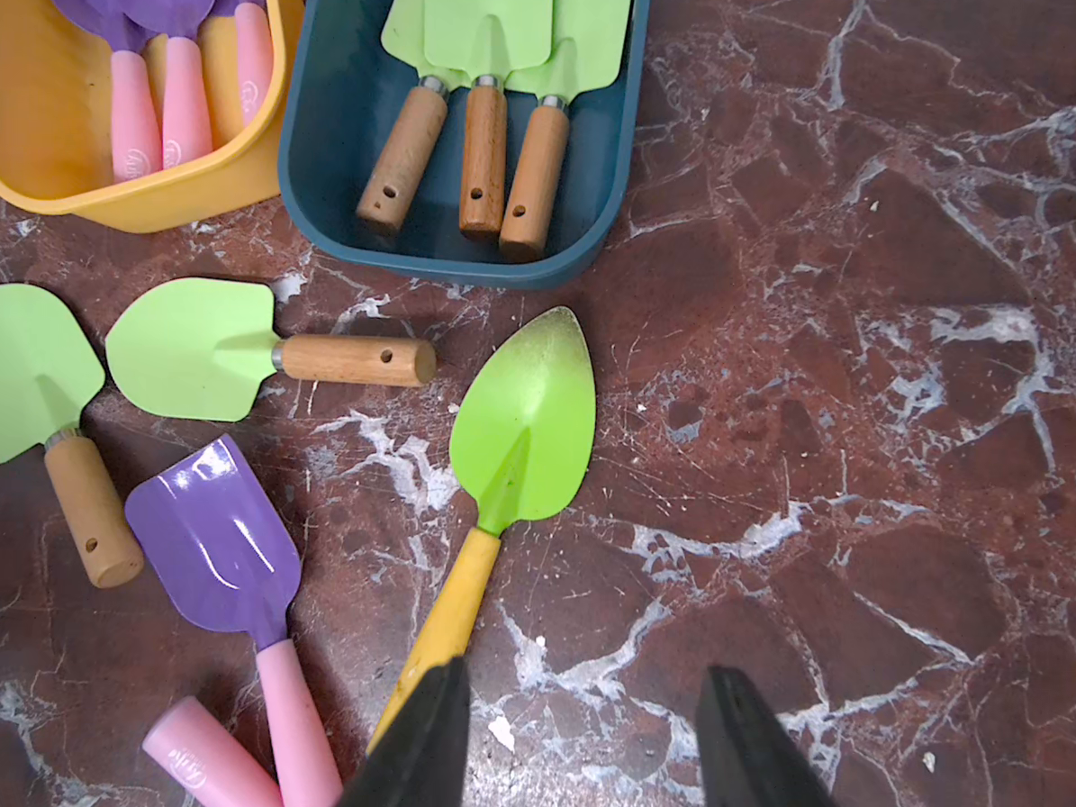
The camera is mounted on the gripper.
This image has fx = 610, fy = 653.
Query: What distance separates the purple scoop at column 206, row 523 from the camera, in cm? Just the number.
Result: 31.2
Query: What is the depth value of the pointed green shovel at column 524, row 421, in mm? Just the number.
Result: 319
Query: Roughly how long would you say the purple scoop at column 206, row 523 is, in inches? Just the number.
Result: 3.9
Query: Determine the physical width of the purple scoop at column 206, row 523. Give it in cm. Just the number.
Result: 6.6
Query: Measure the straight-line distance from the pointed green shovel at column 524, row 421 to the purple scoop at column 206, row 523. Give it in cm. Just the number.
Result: 17.0
